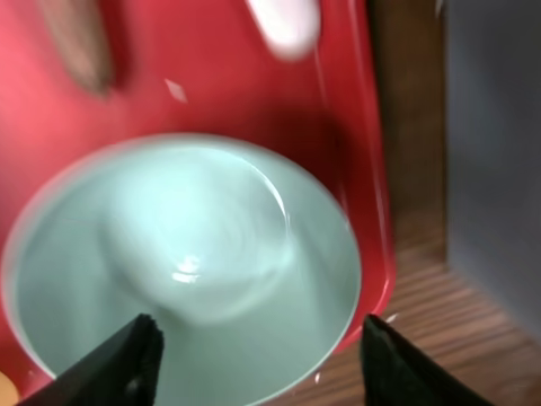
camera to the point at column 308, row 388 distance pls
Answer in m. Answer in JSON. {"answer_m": 0.231}
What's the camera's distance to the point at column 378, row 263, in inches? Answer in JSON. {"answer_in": 7.0}
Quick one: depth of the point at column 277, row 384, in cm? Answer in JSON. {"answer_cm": 15.5}
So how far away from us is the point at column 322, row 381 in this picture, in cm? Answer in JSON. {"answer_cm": 23.0}
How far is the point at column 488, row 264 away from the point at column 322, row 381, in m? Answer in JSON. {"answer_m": 0.123}
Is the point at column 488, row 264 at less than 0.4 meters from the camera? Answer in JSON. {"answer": true}
